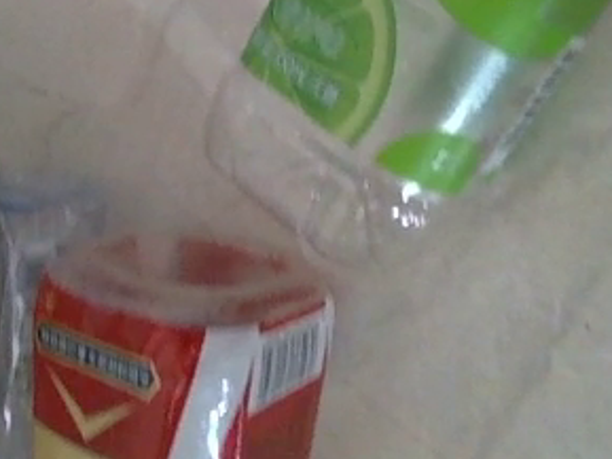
Depth of the surface at [284, 341] from the viewer?
20.0 centimetres.
Depth of the surface at [551, 187] from the viewer?
20.4 centimetres.
Depth of the surface at [306, 41] from the viewer?
16.6 centimetres.
Depth of the surface at [64, 89] from the viewer?
27.4 centimetres.
Depth of the surface at [20, 240] from the viewer?
23.0 centimetres.
